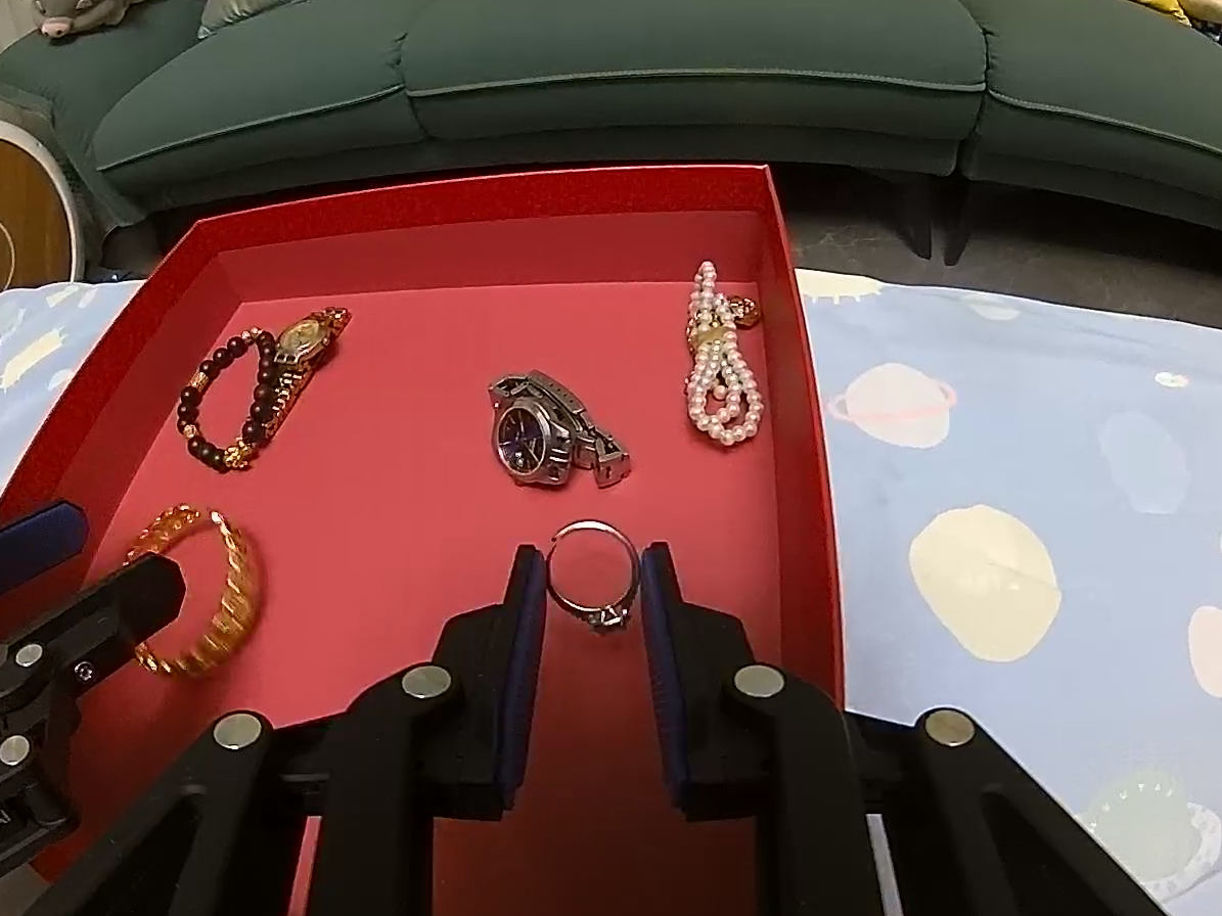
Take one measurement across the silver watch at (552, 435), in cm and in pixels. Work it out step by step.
Real span ≈ 2.9 cm
Edges: (509, 475), (584, 406)
Span in the image = √((584 - 509)² + (475 - 406)²) = 102 px
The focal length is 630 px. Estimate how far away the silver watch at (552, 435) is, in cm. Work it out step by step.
Distance = focal length · real span / span in the image = 630 · 2.9 / 102 = 17.9 cm
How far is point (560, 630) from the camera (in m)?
0.150
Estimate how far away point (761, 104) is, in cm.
62.2
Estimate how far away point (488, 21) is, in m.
0.656
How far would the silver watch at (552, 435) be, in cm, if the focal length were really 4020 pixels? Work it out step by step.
Distance = focal length · real span / span in the image = 4020 · 2.9 / 102 = 114.3 cm
